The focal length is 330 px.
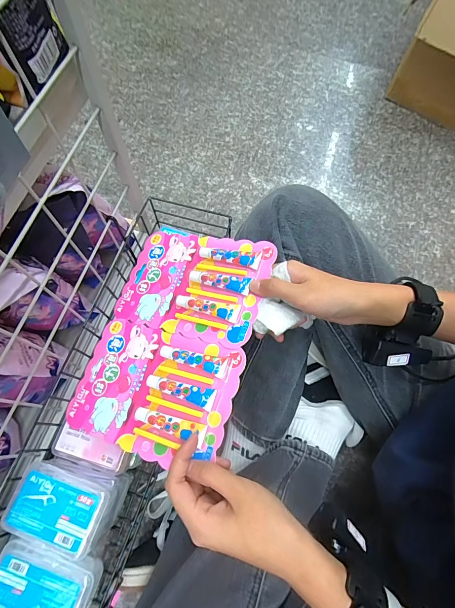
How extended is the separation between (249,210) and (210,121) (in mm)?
261

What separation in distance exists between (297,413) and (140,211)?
13.99 inches

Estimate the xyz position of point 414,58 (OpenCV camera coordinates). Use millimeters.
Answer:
(381, -501, 670)

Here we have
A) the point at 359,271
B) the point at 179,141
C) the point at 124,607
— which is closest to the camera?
the point at 359,271

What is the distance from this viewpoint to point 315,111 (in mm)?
800

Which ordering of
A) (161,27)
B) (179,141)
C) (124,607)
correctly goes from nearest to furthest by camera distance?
1. (124,607)
2. (179,141)
3. (161,27)

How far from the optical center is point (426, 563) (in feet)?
1.077

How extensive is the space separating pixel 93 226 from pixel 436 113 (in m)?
0.823

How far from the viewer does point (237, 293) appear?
1.167 feet

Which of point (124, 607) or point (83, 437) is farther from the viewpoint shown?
point (124, 607)

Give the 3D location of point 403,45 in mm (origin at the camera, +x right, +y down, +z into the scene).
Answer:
(487, -715, 911)

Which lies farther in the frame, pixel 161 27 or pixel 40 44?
pixel 161 27

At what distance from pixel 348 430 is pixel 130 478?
31.0 centimetres

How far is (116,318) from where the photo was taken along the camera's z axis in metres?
0.402

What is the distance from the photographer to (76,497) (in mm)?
306

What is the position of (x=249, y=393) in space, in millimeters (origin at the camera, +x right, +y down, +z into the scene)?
(30, 126, 464)

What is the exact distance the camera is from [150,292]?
15.91 inches

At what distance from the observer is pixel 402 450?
0.384 meters

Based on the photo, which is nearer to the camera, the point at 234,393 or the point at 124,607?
the point at 234,393

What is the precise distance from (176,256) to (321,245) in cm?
18.3

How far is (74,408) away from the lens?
0.365 m

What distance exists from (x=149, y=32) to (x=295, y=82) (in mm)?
415

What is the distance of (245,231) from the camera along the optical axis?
450 mm
